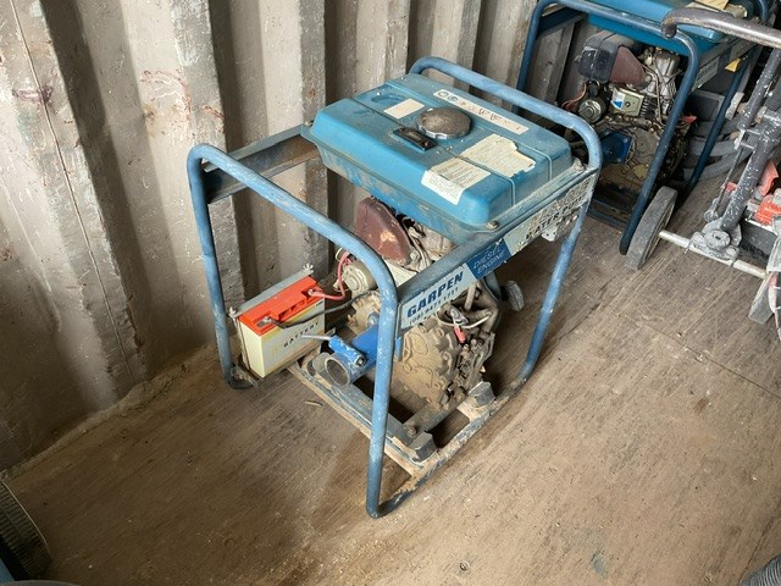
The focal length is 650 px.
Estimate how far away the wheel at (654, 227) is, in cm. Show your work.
Opposite edges: (671, 188), (630, 269)
Physical span ≈ 26.3 cm
Span in the image = √((671 − 630)² + (269 − 188)²) = 91 px
Depth = focal length × physical span / span in the image = 650 × 26.3 / 91 = 187.9 cm
